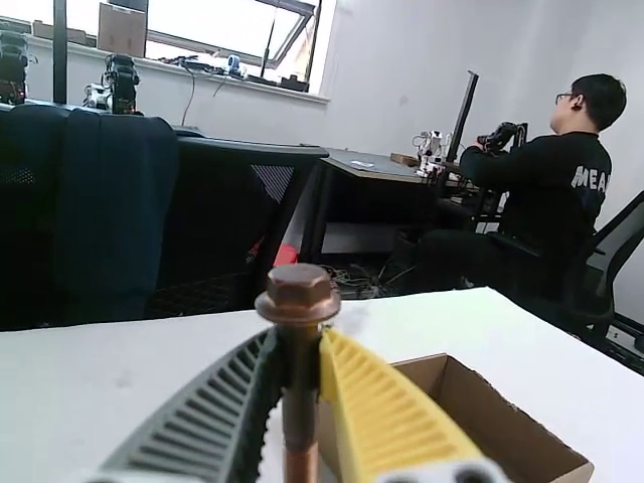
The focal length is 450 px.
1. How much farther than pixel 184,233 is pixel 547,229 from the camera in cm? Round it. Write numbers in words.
ninety-one centimetres
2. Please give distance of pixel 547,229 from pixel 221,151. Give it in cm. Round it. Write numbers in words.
one hundred thirty-four centimetres
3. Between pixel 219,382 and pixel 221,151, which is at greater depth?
pixel 221,151
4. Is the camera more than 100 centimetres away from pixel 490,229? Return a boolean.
true
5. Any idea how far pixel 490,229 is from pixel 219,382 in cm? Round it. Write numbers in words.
two hundred seven centimetres
